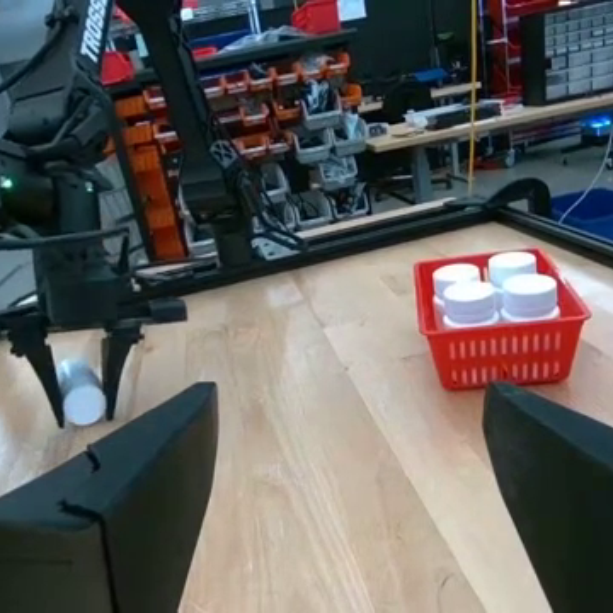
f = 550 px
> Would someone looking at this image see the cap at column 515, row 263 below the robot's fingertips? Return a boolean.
False.
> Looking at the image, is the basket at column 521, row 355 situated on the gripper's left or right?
Right, that's it.
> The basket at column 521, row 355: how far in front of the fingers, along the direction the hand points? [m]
0.259 meters forward.
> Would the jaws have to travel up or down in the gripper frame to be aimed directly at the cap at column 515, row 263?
For pointing at the cap at column 515, row 263, the required vertical shift in the gripper frame is down.
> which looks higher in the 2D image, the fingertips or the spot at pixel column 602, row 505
The fingertips are higher in the 2D image.
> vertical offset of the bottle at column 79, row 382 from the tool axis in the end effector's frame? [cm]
The gripper's vertical error to the bottle at column 79, row 382, expressed in its own frame, is 16.3 centimeters down.
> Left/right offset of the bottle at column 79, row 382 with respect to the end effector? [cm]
Best guess: 19.3 centimeters to the left.
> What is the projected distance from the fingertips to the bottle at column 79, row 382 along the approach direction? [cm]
Still 31.4 centimeters.
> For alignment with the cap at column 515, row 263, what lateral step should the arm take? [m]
Maybe 0.163 meters to the right.
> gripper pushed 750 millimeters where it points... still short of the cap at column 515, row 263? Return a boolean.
false
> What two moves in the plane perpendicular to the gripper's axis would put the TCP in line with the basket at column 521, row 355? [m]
It's 0.151 meters to the right and 0.112 meters down.
